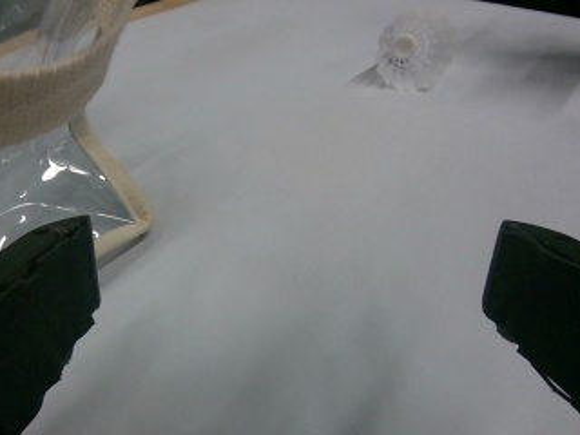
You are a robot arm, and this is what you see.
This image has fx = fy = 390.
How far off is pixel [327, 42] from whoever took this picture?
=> about 42.6 centimeters
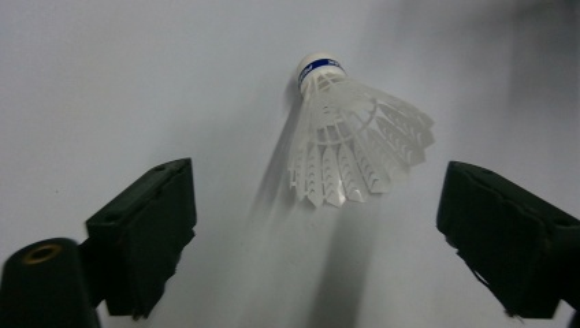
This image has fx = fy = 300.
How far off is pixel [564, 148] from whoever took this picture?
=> about 16.2 centimeters
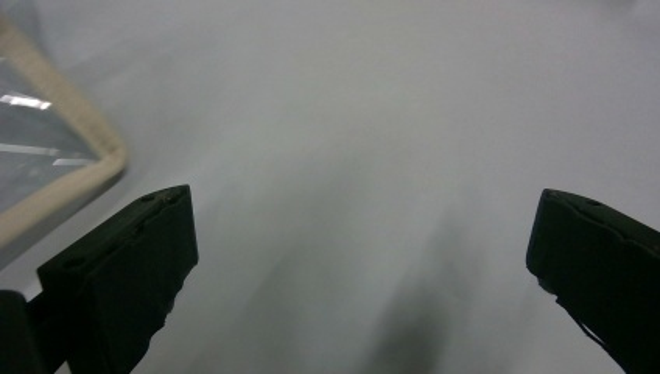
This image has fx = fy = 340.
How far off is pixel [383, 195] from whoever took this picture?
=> about 14.6 centimeters
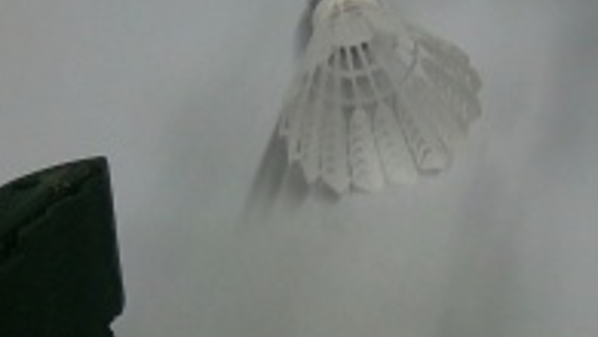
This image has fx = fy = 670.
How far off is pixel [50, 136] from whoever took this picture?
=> about 25.7 centimeters
